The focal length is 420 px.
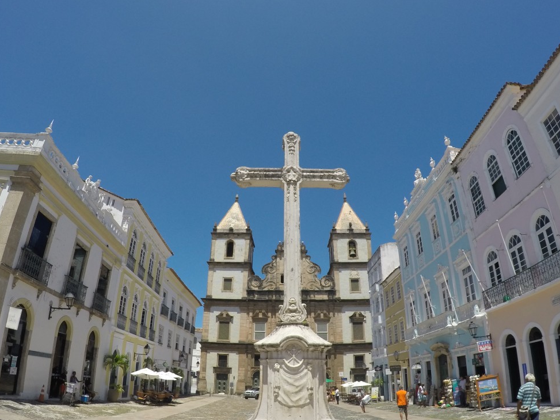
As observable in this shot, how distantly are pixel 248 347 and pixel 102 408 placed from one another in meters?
27.6

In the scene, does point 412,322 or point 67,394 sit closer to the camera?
point 67,394

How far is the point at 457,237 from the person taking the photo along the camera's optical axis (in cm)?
1881

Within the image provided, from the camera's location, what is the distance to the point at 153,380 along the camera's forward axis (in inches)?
1168

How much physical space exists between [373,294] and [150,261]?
1876 cm

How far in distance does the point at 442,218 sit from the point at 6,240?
17.9 metres

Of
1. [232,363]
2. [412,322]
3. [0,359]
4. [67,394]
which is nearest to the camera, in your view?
[0,359]

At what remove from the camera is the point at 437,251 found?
21.0m

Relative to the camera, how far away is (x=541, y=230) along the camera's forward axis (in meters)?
13.2

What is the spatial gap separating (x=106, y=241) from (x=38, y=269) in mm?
6150

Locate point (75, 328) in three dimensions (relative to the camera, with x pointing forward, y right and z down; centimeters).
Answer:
(1717, -836, 486)

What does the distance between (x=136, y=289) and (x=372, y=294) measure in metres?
20.2

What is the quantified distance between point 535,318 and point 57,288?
1661 centimetres

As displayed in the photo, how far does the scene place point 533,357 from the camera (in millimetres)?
13558

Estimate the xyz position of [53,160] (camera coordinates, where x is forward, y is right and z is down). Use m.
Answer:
(15.13, -8.13, -1.79)

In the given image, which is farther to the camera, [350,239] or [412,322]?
[350,239]

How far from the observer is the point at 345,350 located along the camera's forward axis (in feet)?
139

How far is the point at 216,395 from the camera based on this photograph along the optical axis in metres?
40.9

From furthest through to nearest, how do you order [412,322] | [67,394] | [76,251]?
[412,322], [76,251], [67,394]

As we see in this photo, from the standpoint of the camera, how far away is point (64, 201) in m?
16.2

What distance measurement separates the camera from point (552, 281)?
11777mm

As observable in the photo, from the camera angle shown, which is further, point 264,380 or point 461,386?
point 461,386

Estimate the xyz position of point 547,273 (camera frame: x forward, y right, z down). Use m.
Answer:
(12.28, 7.87, 1.87)
